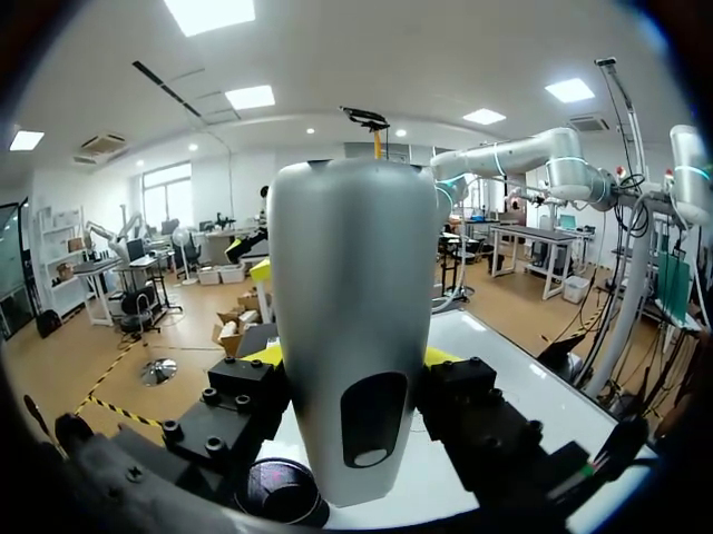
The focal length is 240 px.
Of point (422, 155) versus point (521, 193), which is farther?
point (422, 155)

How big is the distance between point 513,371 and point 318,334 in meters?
0.512

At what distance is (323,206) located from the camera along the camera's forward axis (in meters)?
0.060

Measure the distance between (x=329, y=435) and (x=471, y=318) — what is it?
66.4 cm

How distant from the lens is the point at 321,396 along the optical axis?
0.232 ft

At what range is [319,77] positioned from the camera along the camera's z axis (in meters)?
2.136

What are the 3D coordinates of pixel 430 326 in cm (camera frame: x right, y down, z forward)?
(20.8, 18.4, 61.0)

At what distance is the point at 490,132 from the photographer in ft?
12.749

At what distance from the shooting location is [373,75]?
2144 millimetres

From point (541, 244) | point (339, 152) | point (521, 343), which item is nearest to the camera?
point (521, 343)

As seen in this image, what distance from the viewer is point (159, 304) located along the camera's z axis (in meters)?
2.229

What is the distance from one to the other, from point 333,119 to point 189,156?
327.5 centimetres

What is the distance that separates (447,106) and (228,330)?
401.5cm

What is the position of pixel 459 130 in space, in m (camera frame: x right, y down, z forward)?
(2.173, -2.701, 4.021)

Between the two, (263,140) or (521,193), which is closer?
(521,193)

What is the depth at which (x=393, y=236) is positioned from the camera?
6.3 cm

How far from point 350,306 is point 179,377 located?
197.4cm

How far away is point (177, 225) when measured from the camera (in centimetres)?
418.1

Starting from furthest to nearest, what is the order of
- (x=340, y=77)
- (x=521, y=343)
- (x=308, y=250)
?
(x=340, y=77) → (x=521, y=343) → (x=308, y=250)

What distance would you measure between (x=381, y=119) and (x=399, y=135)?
3.772 m

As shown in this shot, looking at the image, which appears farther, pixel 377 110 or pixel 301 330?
pixel 377 110

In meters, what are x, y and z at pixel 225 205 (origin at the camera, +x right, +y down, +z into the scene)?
(-2.890, -1.229, 4.596)

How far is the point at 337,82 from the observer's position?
7.588 ft
